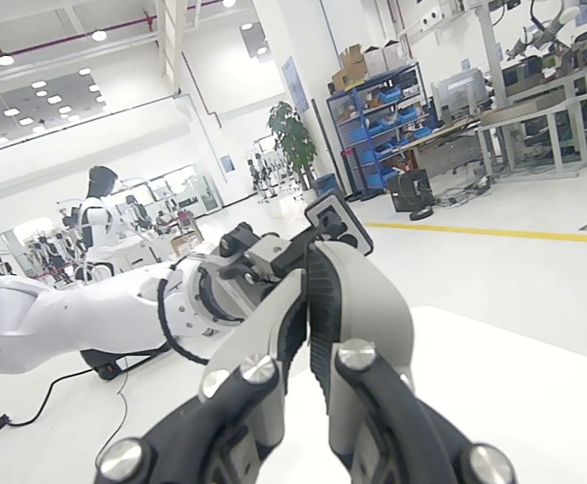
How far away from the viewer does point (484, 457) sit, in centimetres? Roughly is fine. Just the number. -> 6
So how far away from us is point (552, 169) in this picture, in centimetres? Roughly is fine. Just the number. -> 335
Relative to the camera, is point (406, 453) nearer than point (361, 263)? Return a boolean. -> true
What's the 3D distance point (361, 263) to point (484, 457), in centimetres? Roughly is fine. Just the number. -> 6
